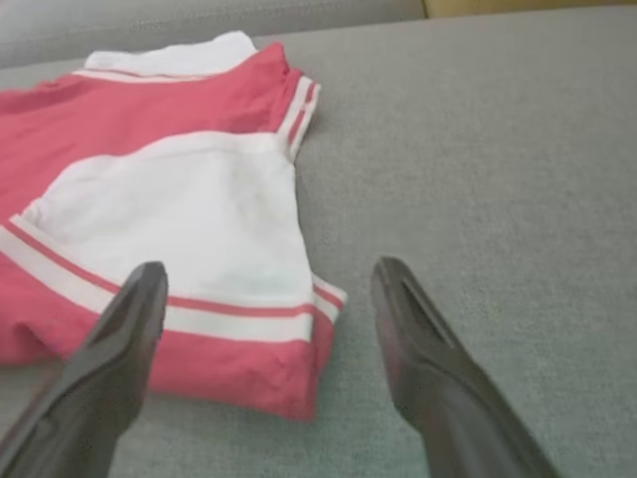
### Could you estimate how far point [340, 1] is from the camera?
22.6 in.

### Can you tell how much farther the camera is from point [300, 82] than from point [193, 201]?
2.9 in.

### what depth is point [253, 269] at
7.6 in.

